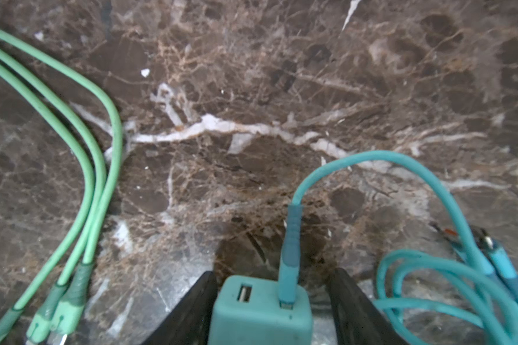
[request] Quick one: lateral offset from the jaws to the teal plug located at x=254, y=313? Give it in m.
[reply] Something like 0.007 m to the left.
